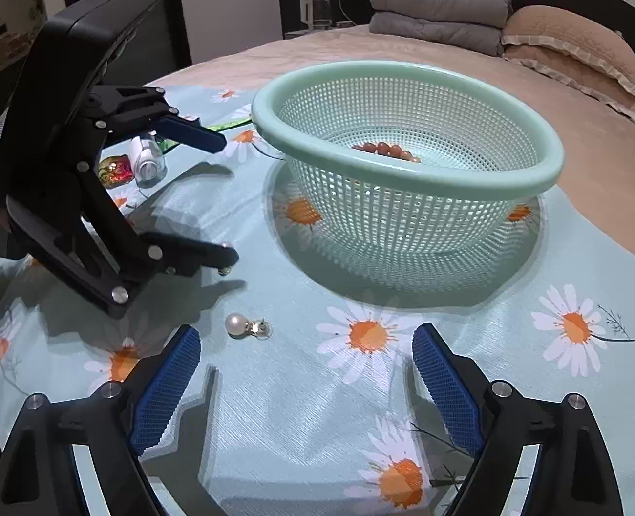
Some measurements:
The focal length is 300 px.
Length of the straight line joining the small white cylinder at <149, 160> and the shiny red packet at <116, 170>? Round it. 5 centimetres.
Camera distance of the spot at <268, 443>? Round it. 11 centimetres.
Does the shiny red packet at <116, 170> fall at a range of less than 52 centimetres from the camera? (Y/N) Y.
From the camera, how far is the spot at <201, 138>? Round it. 20 centimetres.
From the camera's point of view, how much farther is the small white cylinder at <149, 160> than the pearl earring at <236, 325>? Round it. 9 centimetres.
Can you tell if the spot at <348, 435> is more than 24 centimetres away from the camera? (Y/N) N.
